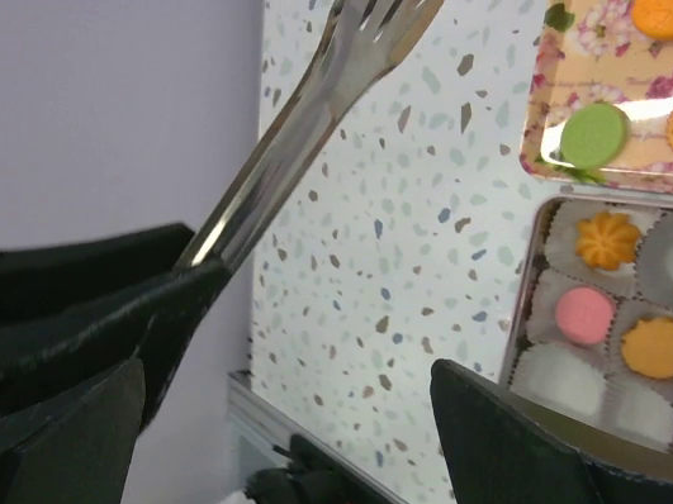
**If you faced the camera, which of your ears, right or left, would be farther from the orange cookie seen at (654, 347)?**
Right

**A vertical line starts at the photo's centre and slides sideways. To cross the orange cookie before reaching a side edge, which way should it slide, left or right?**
Right

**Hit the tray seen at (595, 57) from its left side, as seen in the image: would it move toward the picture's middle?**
No

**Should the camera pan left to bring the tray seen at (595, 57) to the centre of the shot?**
No

